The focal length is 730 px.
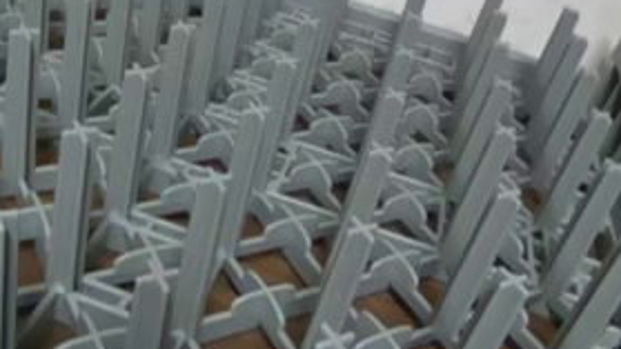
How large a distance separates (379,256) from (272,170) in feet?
0.27

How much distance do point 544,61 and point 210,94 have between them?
256mm

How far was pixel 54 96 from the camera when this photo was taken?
1.306 feet

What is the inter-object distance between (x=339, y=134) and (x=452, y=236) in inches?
3.70

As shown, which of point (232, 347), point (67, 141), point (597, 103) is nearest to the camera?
point (67, 141)

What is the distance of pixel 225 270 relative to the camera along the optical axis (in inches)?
13.14

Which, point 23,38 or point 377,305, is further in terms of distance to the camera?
point 377,305

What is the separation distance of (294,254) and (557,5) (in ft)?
1.13

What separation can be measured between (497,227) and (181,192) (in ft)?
0.50

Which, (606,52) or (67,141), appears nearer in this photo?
(67,141)

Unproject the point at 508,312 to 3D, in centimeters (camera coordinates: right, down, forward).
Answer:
(6.6, 4.6, 25.0)

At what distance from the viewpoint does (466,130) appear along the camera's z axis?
0.47m

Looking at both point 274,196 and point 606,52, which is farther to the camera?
point 606,52

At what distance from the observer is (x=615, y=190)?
354mm

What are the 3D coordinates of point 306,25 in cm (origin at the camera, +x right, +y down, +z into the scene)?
(-0.4, -10.5, 50.3)

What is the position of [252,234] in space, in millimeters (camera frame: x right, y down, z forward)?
(-29, 29, 362)

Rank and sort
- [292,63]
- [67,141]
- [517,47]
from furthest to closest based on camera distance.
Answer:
[517,47] → [292,63] → [67,141]

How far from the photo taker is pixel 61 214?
0.901 feet

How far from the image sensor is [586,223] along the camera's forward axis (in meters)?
0.36

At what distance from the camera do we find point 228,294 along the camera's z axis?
1.064 feet

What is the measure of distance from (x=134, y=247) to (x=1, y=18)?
212 mm

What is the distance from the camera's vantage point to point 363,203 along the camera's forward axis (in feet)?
1.26

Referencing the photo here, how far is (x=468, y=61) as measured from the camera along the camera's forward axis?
21.51 inches
